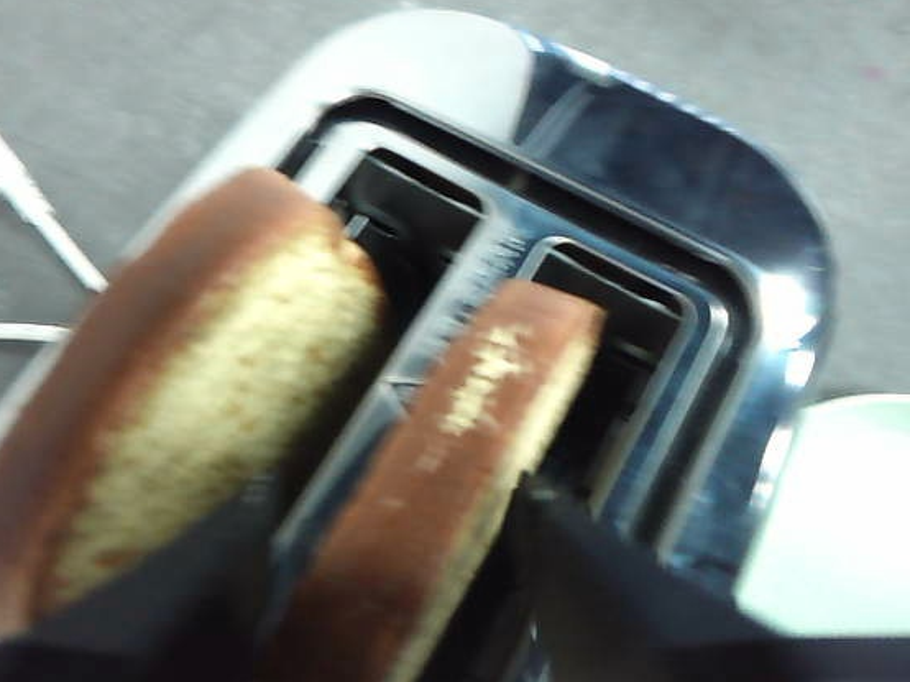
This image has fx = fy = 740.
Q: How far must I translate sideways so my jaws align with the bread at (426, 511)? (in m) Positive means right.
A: 0.005
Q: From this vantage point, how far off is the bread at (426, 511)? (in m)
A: 0.117
